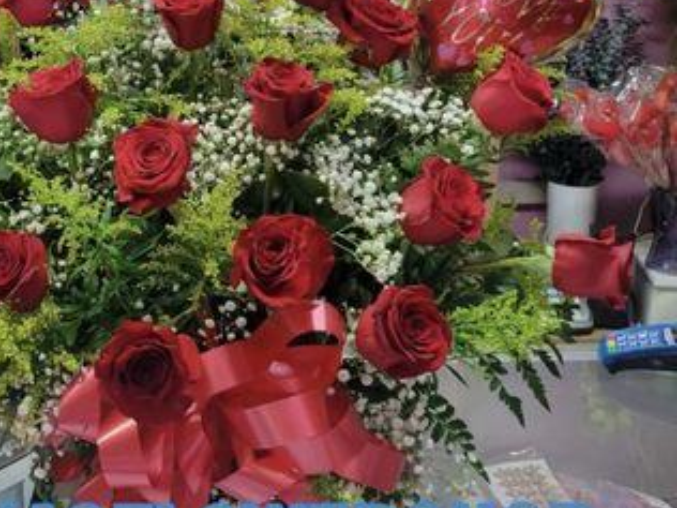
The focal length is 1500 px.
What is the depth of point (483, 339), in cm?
116.9
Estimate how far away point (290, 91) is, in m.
1.113
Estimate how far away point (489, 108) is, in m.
1.187
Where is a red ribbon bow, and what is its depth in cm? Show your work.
Position in the image: (238, 423)
Opposite edges: (58, 431), (350, 401)
Apparent span = √((350 - 58)² + (431 - 401)²) = 294 px
True span ≈ 22.7 cm
Distance = focal length · true span / apparent span = 1500 · 22.7 / 294 = 115.8 cm
